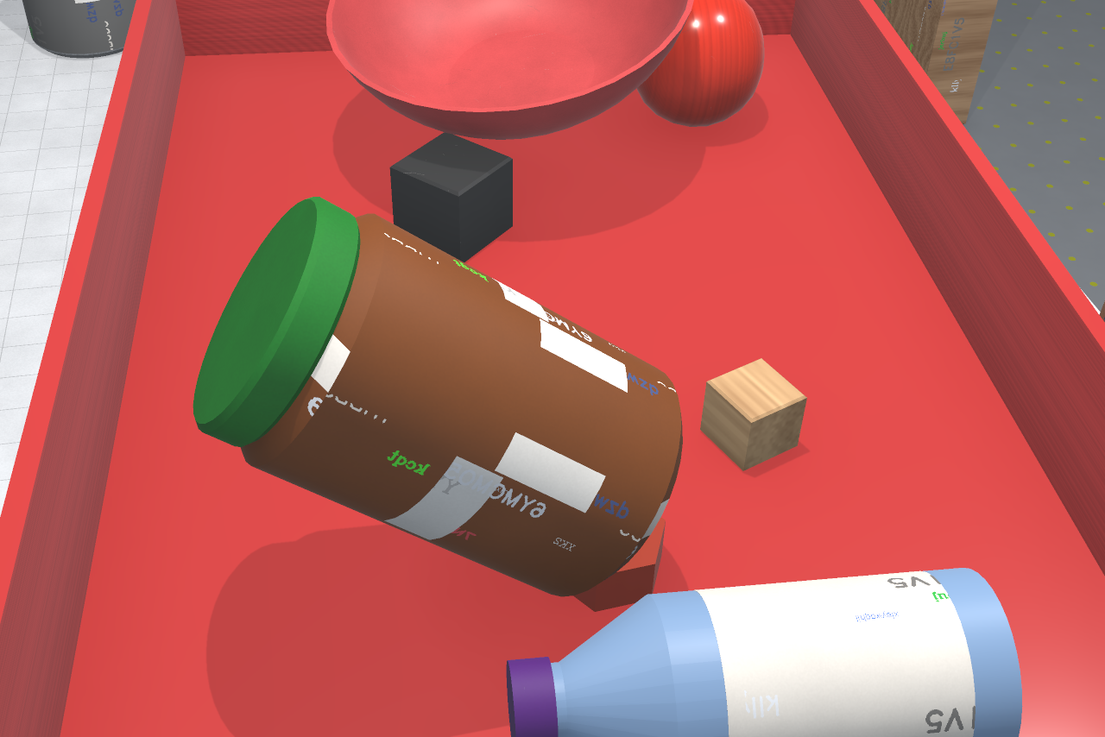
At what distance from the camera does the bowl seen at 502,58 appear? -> 28.2 inches
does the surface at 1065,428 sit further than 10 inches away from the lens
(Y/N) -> Y
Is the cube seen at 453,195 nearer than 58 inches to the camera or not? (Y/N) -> Y
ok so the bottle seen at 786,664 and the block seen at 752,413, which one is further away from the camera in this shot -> The block
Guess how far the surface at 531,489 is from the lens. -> 15.9 inches
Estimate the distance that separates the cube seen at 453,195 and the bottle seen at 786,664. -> 12.1 inches
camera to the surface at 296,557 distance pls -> 19.6 inches
